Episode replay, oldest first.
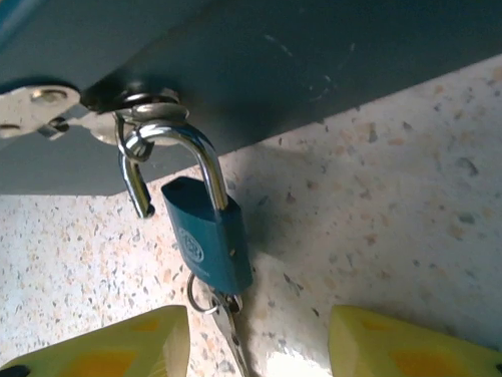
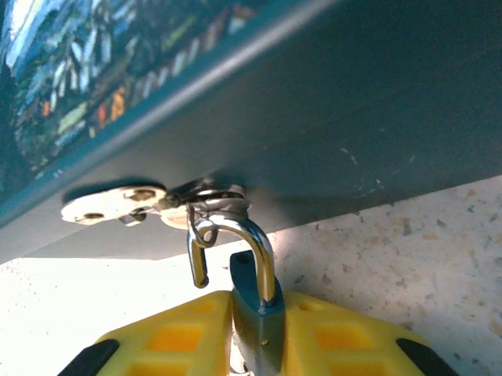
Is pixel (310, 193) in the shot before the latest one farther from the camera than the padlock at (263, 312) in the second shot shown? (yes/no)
Yes
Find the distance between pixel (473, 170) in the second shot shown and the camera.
Approximately 7.0cm
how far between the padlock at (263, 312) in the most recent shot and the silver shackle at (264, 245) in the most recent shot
Approximately 1.7cm
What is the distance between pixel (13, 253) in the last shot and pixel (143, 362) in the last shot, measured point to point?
Approximately 5.0cm
